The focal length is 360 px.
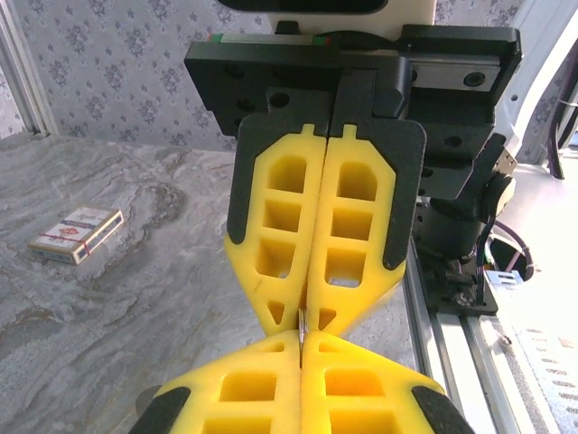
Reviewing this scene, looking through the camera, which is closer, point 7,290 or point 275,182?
point 275,182

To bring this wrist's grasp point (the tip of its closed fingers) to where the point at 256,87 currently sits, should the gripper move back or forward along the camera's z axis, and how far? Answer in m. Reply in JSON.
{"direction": "forward", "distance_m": 0.023}

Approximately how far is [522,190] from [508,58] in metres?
0.568

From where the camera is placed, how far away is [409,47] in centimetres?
10.8

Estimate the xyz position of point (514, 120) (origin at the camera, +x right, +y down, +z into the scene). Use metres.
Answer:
(0.200, -0.088, 0.318)

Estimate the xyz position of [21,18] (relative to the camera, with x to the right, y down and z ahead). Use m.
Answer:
(-0.505, -0.369, 0.652)

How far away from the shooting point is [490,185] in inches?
13.16

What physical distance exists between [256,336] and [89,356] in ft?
0.464

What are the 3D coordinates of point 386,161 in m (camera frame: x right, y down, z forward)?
(0.025, -0.015, 0.097)

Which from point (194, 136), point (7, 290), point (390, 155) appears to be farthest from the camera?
point (194, 136)

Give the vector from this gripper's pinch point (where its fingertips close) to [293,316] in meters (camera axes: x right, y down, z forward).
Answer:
(-0.001, -0.008, 0.004)

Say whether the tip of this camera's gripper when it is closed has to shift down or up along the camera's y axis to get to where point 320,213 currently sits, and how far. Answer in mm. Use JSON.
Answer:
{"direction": "up", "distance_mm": 36}

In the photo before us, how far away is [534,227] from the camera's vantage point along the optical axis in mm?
489

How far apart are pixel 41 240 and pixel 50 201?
0.411ft

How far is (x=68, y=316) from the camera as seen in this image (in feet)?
1.087

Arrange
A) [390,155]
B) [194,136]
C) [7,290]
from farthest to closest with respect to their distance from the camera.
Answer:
[194,136] > [7,290] > [390,155]

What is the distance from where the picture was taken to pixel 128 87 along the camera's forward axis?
700 millimetres

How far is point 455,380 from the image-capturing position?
296 mm

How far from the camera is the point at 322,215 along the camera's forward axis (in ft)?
0.320

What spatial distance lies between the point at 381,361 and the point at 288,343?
2.1 centimetres

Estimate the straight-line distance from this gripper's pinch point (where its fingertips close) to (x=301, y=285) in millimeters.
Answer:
17

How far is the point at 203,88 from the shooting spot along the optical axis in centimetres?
12.1

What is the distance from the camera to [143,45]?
651mm

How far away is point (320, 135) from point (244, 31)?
602mm

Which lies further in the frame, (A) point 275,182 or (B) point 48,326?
(B) point 48,326

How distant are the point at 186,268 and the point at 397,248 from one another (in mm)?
335
